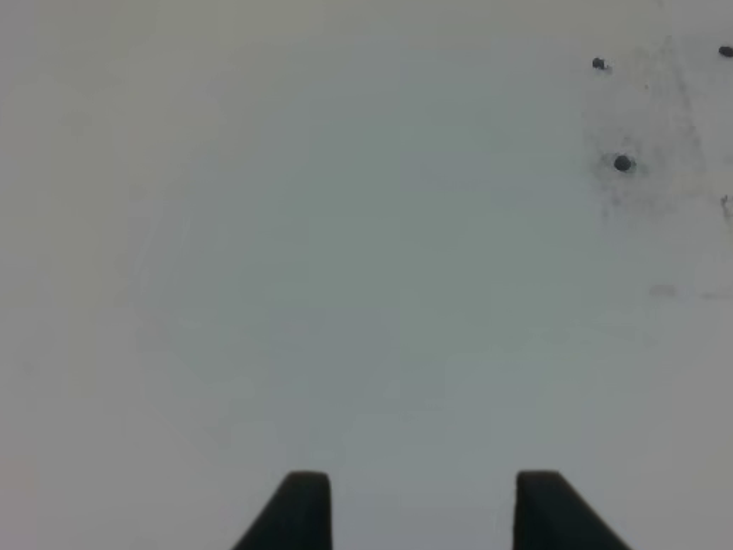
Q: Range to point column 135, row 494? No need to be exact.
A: Approximately 13 in.
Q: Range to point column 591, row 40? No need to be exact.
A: Approximately 19 in.
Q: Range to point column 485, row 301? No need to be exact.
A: Approximately 15 in.
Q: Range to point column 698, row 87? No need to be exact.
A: Approximately 18 in.
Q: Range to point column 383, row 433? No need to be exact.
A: Approximately 14 in.
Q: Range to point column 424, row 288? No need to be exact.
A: Approximately 15 in.
